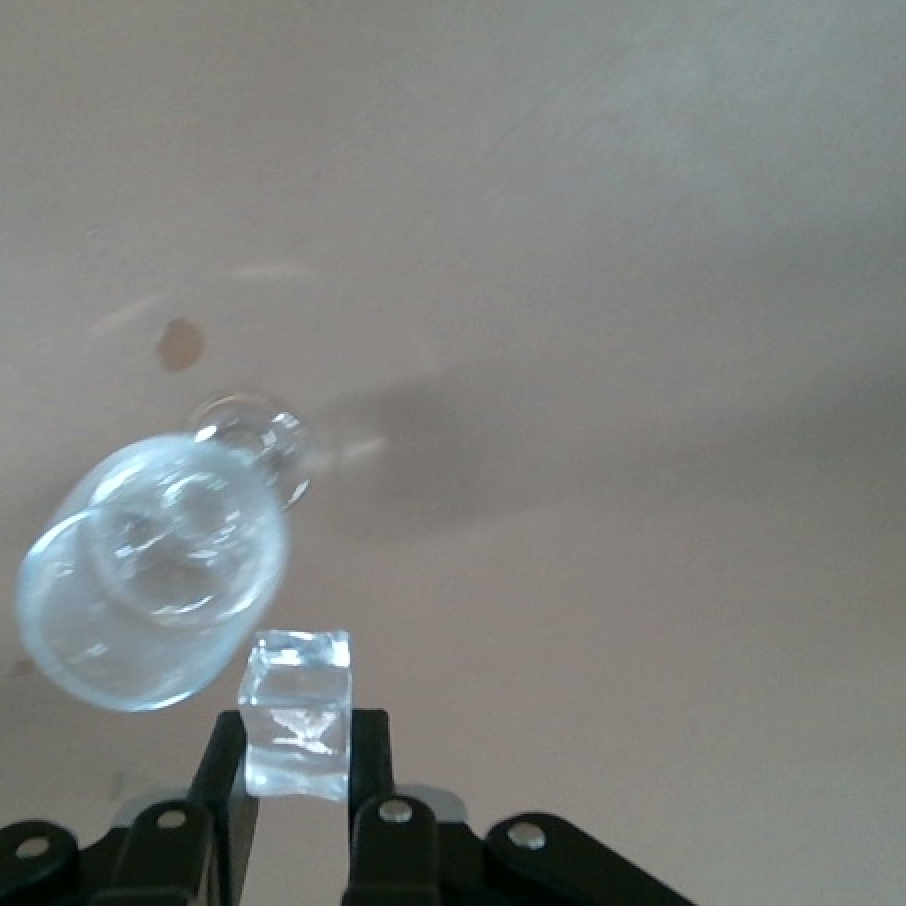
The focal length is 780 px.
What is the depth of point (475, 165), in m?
0.37
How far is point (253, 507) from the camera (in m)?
0.27
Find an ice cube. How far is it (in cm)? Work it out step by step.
Location: (299, 715)
Endpoints: (240, 712), (348, 717)
Span in pixels = sqrt((348 - 240)^2 + (717 - 712)^2) = 108 px
Actual span ≈ 2.1 cm
Depth = focal length * actual span / span in pixels = 780 * 2.1 / 108 = 15.2 cm
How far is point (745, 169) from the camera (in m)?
0.37
